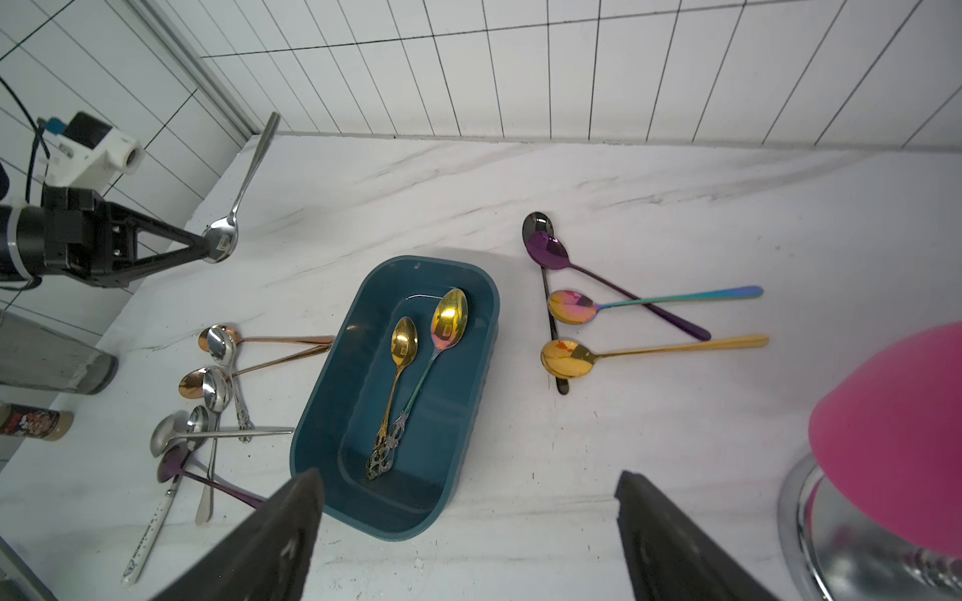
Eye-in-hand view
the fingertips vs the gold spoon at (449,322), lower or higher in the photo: Lower.
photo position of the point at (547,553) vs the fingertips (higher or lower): Lower.
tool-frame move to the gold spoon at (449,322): Left 2.3 cm, down 10.0 cm, forward 26.3 cm.
